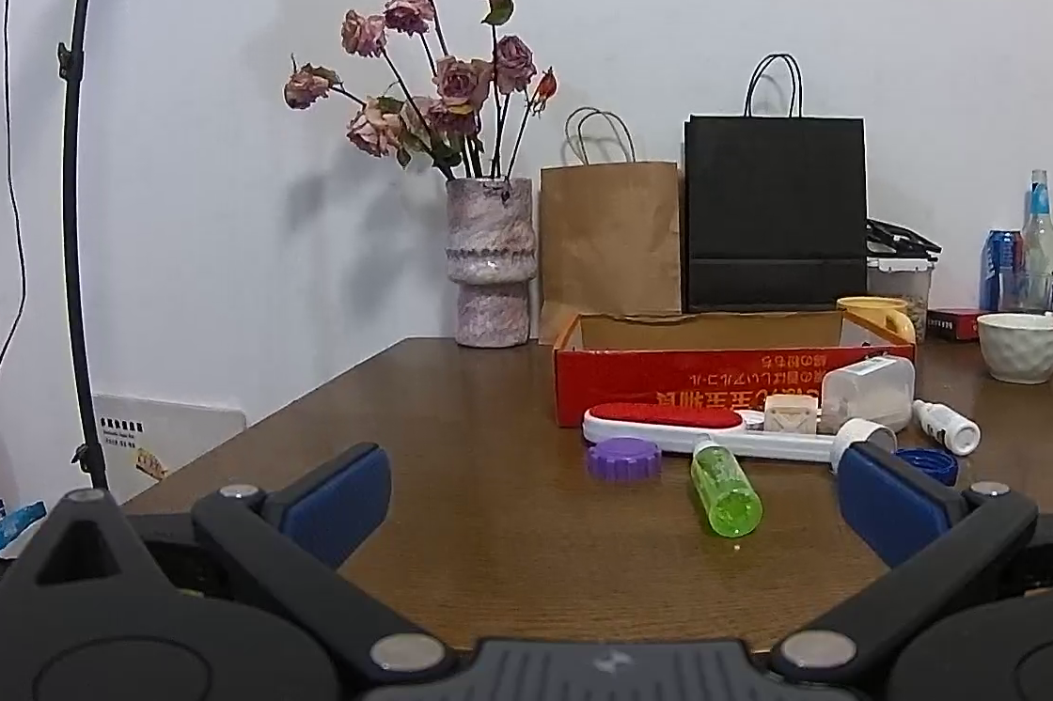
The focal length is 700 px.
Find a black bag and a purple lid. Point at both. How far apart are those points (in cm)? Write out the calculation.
Black bag: pixel (773, 189), depth ≈ 95.7 cm
Purple lid: pixel (621, 456), depth ≈ 49.8 cm
Offset across the image ≈ 33.0 cm
Depth offset = 95.7 - 49.8 = 45.9 cm
Total distance = √(offset across the image² + depth offset²) = √(33.0² + 45.9²) = 56.5 cm
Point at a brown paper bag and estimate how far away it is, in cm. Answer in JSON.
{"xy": [611, 240], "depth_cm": 101.6}
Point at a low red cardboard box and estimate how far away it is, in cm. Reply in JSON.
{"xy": [690, 359], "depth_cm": 60.0}
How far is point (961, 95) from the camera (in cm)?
103.4
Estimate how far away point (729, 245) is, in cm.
96.5
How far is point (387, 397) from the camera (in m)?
0.715
